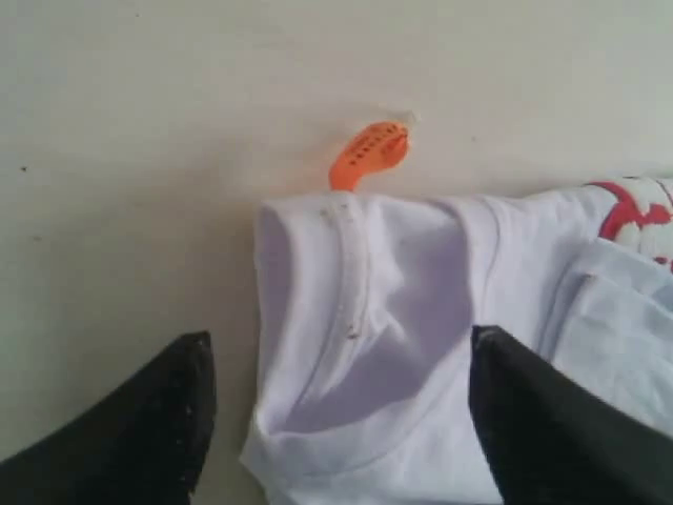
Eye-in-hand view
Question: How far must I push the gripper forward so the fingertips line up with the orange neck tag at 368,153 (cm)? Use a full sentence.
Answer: Moving straight along its axis, the tool tip reaches the level of the orange neck tag at 368,153 after 8.0 cm.

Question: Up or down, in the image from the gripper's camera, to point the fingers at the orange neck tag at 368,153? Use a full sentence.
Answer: The gripper, to aim squarely at the orange neck tag at 368,153, must move in the image up.

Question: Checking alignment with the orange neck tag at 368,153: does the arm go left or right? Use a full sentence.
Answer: To center on the orange neck tag at 368,153, the arm must translate right.

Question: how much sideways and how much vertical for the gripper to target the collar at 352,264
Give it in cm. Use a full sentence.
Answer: To aim the arm at the collar at 352,264, jog it 0.4 cm to the right and 1.0 cm up.

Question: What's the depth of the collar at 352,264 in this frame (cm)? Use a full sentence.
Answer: The collar at 352,264 appears at a camera distance of 14.8 cm.

